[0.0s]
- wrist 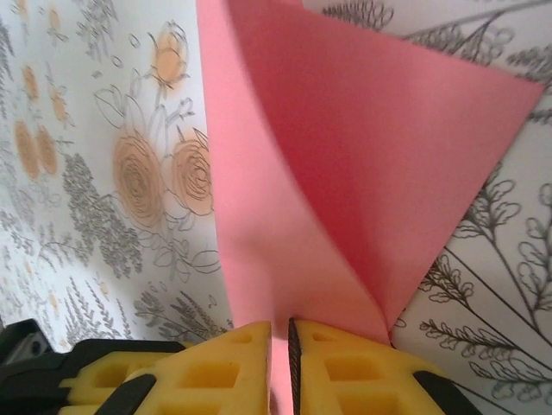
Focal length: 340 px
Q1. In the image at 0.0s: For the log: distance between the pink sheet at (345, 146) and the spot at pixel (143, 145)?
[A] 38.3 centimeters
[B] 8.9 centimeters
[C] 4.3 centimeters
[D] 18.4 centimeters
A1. B

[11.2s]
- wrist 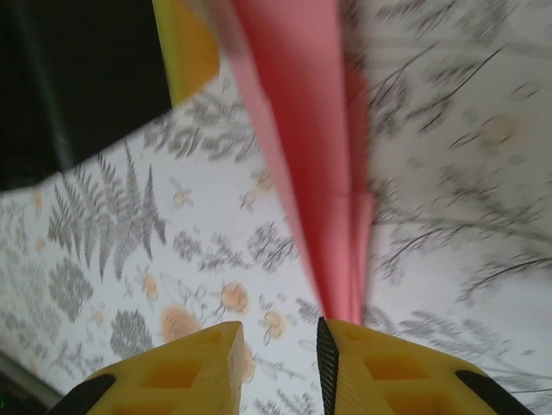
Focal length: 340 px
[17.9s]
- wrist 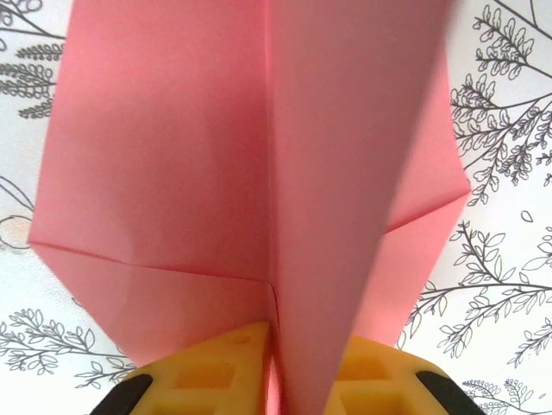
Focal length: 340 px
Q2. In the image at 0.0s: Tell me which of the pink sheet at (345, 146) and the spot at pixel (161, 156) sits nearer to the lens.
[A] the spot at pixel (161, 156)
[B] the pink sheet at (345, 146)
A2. B

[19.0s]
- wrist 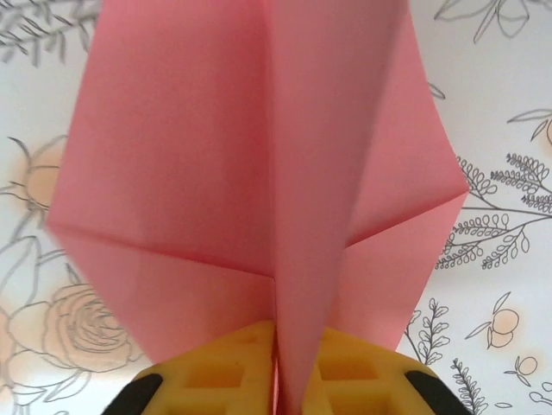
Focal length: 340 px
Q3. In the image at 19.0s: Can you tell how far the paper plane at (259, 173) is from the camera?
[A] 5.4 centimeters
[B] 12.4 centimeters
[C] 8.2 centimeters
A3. C

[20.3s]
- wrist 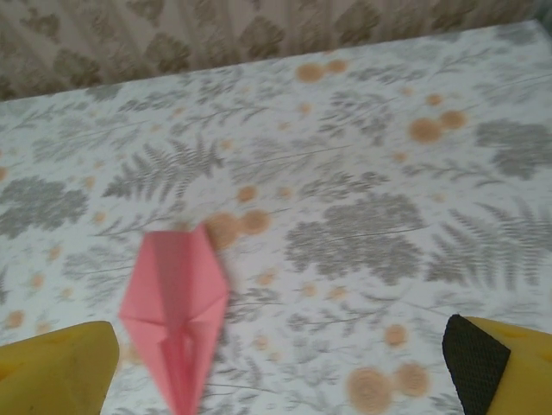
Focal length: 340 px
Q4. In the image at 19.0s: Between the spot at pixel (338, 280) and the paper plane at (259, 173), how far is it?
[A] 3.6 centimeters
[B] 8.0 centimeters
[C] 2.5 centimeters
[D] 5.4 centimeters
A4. A

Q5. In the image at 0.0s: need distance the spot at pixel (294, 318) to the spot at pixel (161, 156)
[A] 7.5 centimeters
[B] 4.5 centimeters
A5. A

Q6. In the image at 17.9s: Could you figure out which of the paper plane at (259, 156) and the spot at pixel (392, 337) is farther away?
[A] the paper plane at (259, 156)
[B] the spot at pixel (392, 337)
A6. B

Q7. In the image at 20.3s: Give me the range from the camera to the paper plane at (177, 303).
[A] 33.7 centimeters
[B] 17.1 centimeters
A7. A

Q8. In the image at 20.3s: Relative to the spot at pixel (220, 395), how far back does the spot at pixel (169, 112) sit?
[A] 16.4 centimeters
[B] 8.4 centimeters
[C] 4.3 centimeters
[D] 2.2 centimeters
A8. A

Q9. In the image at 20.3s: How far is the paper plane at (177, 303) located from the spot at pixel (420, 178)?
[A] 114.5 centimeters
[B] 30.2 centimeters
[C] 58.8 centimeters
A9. B

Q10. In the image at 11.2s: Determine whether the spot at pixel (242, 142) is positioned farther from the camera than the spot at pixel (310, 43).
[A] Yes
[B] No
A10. A

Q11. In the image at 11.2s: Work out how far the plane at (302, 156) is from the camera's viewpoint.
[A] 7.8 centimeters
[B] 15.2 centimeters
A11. B

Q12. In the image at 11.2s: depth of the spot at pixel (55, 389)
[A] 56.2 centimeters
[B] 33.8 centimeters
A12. B

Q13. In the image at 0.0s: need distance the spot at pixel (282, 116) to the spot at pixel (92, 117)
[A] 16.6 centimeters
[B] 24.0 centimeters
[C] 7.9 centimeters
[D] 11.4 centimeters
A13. D

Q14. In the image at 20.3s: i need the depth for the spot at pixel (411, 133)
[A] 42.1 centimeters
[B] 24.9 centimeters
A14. A

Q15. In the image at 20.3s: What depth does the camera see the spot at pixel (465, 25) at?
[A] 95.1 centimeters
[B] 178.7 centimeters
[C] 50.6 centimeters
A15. C

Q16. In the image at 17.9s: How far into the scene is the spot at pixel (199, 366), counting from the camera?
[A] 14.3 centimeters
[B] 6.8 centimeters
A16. B

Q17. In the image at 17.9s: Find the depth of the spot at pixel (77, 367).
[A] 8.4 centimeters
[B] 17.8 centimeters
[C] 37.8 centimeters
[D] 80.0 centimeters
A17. A

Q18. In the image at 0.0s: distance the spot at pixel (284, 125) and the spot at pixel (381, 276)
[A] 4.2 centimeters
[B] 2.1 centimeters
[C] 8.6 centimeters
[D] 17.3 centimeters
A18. A

